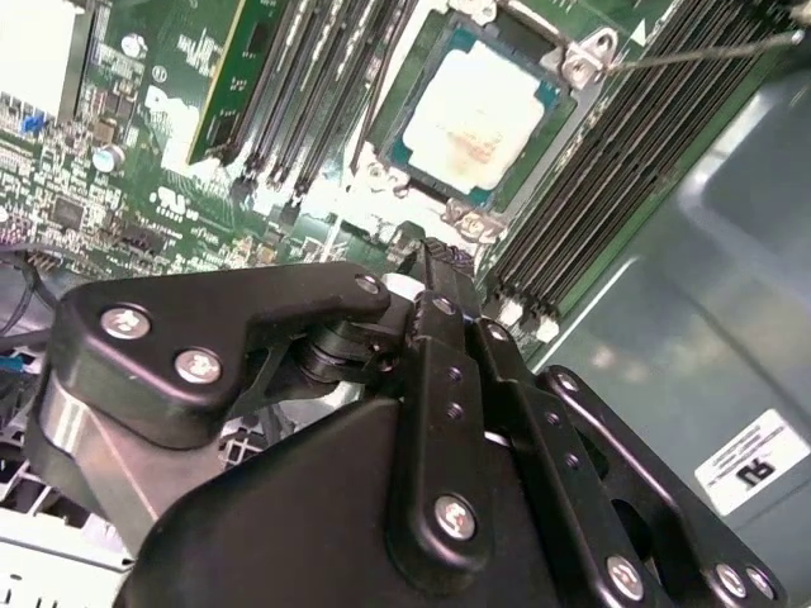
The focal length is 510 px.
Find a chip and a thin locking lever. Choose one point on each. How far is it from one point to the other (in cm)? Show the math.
Chip: pixel (480, 107), depth ≈ 18.4 cm
Thin locking lever: pixel (710, 52), depth ≈ 18.0 cm
Gap in the image plane ≈ 8.5 cm
Depth gap = 18.4 - 18.0 = 0.4 cm
Distance = sqrt(gap in the image plane^2 + depth gap^2) = sqrt(8.5^2 + 0.4^2) = 8.5 cm
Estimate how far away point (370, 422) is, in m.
0.080
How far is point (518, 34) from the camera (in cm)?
17.8
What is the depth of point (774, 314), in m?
0.151
